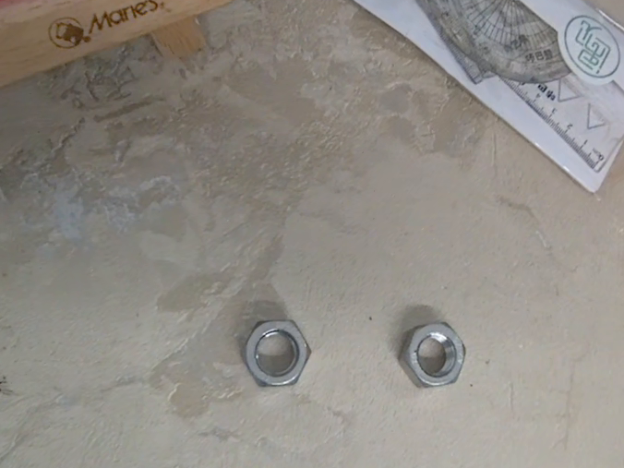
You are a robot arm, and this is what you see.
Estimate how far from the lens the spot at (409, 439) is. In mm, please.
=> 242 mm
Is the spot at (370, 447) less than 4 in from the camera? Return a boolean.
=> False
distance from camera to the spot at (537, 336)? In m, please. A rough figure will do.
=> 0.26 m
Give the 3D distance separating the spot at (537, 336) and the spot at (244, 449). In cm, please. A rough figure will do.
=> 13 cm
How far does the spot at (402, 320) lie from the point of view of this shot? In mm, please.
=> 253 mm
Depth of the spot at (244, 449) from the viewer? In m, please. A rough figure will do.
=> 0.24 m
